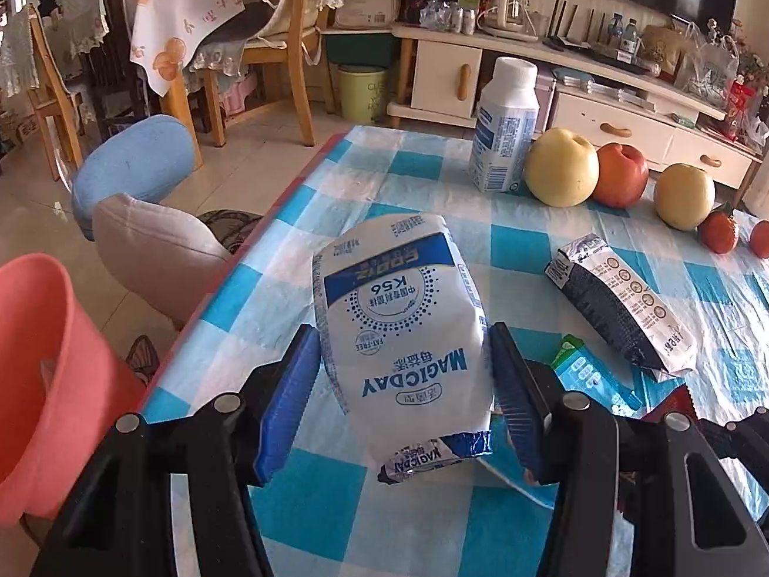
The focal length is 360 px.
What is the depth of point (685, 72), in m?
1.070
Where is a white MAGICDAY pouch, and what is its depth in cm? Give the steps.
Location: (399, 322)
Opposite edges: (324, 368), (486, 318)
Size in pixels = √((486 − 324)² + (368 − 318)²) = 170 px
Actual size ≈ 5.4 cm
Distance from the camera = focal length × actual size ÷ size in pixels = 360 × 5.4 ÷ 170 = 11.4 cm
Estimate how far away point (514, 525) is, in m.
0.138
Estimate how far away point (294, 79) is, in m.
1.156
